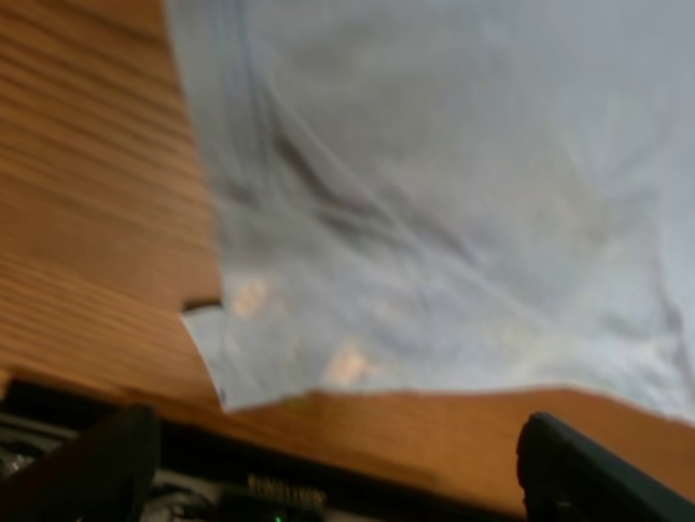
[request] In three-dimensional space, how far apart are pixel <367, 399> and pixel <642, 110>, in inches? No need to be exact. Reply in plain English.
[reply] The direct distance between pixel <367, 399> and pixel <642, 110> works out to 7 inches.
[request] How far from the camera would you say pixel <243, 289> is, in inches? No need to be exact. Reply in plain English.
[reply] From where the picture was taken, pixel <243, 289> is about 8 inches away.
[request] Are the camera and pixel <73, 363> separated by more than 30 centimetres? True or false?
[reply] false
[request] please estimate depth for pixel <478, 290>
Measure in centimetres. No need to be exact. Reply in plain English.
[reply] The camera is separated from pixel <478, 290> by 20 centimetres.
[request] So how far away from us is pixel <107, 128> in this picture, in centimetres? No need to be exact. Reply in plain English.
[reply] In camera coordinates, pixel <107, 128> has a depth of 15 centimetres.
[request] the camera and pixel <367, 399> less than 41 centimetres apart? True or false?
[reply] true
